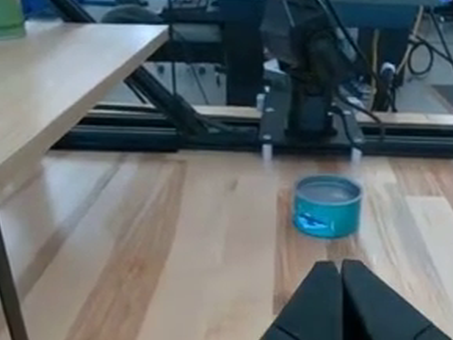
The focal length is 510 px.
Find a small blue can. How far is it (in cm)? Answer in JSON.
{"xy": [326, 193], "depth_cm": 47.3}
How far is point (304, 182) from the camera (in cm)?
49.1
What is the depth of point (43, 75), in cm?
35.0
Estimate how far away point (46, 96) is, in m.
0.305
